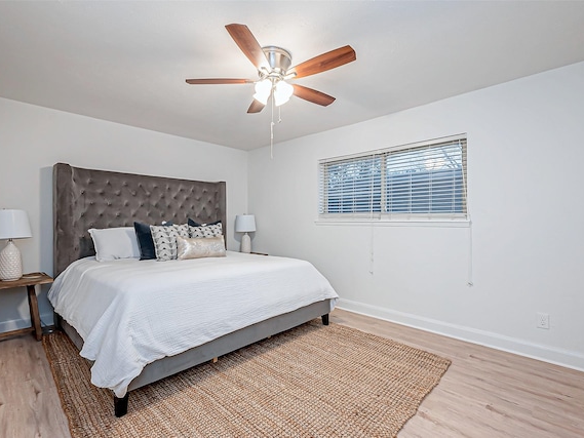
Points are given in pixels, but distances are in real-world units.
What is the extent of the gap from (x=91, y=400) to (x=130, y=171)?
2.74m

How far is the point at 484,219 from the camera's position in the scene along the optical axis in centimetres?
272

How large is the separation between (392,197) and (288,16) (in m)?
2.24

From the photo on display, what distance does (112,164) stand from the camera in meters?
3.74

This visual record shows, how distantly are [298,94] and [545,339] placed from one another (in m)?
2.77

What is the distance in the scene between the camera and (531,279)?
2.47m

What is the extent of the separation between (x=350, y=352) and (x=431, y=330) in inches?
40.7

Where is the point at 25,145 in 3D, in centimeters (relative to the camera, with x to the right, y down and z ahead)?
(-270, -75, 317)

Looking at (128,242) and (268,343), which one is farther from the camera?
(128,242)

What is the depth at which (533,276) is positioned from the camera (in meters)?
2.46

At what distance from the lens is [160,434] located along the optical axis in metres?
1.62

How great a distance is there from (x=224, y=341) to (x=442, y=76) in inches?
108

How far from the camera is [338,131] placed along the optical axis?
390 centimetres

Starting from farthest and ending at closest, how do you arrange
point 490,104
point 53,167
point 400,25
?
point 53,167 > point 490,104 > point 400,25

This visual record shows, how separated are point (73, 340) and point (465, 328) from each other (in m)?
3.43

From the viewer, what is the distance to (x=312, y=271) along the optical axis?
3094mm

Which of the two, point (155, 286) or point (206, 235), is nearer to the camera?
point (155, 286)

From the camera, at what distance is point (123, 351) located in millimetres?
1747

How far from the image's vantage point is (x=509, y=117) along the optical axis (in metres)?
2.58

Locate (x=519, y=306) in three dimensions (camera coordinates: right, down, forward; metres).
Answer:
(1.93, 0.74, 2.52)

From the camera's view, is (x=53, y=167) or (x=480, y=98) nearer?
(x=480, y=98)

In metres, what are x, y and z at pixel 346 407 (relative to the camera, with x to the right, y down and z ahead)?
(0.33, 1.13, 1.82)

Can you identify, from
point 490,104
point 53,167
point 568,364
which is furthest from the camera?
point 53,167
